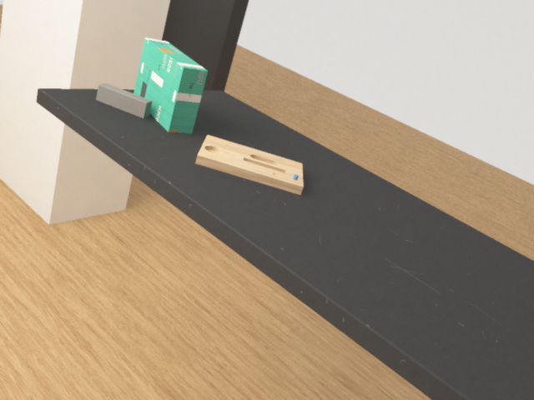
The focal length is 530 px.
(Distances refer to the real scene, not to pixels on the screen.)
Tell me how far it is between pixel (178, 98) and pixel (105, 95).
6.2 in.

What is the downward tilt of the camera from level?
24°.

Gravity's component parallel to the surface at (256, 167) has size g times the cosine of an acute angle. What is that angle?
86°.

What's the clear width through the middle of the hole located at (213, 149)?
1.3 in.

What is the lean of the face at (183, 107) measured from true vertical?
0°.

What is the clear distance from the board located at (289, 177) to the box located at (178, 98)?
1.5 in.

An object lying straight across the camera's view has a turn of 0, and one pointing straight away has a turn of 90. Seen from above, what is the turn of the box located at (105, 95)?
15°.

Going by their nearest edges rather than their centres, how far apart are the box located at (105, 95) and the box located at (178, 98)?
0.3 in.

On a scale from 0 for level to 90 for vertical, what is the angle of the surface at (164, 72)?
90°.

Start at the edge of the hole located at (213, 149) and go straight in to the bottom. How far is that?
0.3 in.

